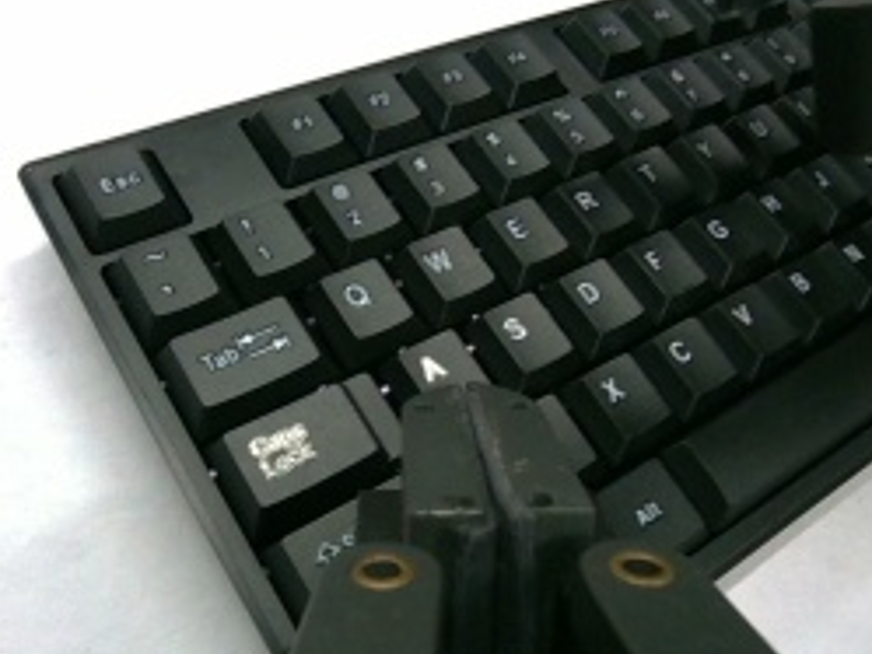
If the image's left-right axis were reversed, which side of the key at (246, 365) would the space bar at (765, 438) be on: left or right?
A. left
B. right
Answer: A.
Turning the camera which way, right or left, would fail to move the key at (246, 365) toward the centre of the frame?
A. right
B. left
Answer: A.
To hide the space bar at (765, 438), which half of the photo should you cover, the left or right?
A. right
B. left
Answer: A.
